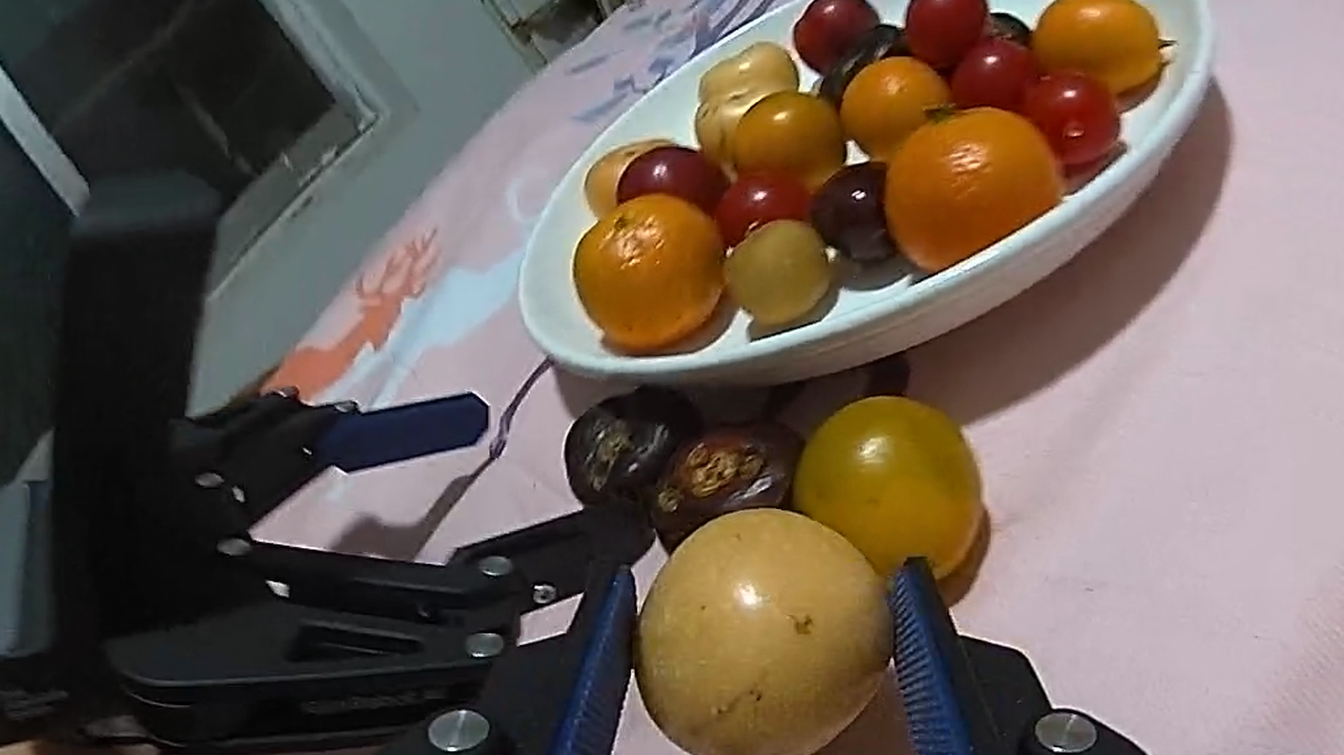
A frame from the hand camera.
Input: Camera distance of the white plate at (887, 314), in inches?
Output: 6.5 in
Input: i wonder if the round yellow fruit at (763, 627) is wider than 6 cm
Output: nope
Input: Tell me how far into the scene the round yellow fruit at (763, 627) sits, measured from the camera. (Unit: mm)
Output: 104 mm
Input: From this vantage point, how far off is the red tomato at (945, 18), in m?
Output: 0.235 m
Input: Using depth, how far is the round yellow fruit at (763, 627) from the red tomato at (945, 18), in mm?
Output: 205 mm
